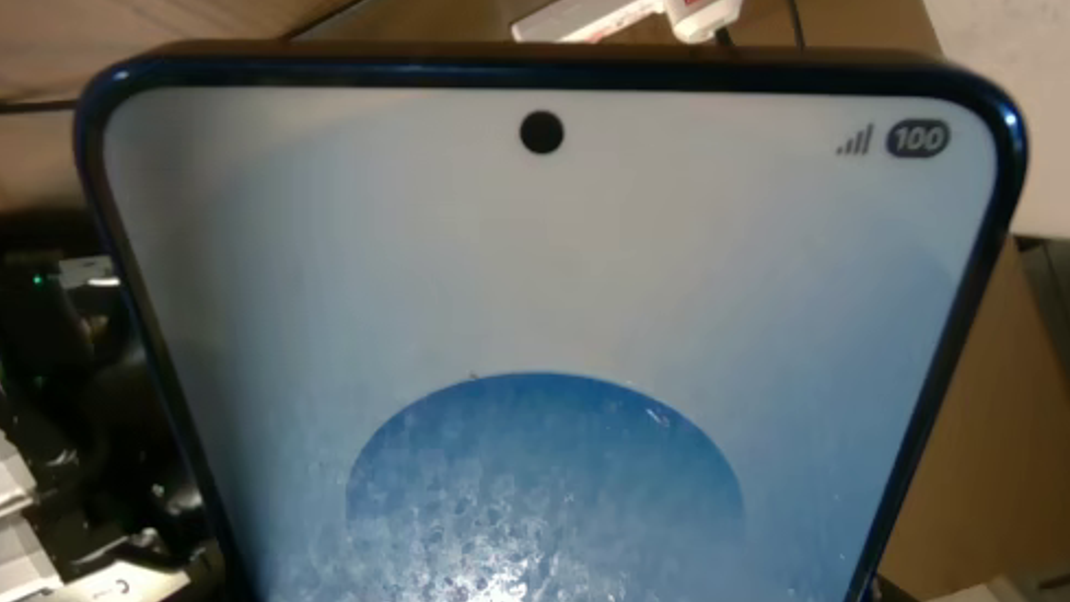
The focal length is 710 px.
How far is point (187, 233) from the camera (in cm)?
6.5
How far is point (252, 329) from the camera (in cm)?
7.0
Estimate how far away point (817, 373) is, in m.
0.071
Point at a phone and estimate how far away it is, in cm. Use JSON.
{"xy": [556, 287], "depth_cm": 6.7}
